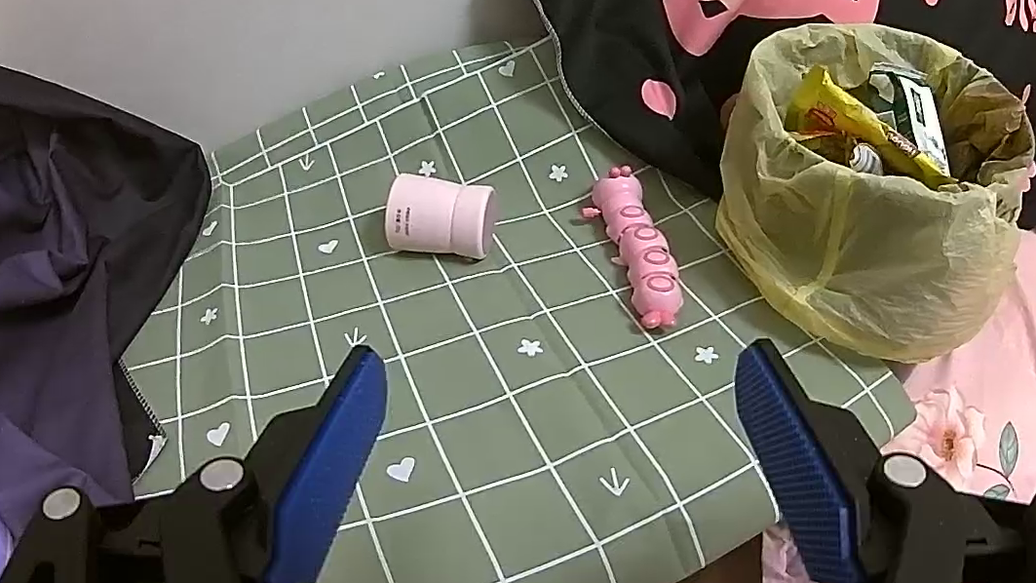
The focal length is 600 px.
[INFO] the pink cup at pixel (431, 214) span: 2.9 in
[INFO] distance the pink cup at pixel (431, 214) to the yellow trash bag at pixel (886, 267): 11.4 in
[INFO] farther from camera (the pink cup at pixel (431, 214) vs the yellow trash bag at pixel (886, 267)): the pink cup
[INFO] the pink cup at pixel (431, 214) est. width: 1.9 in
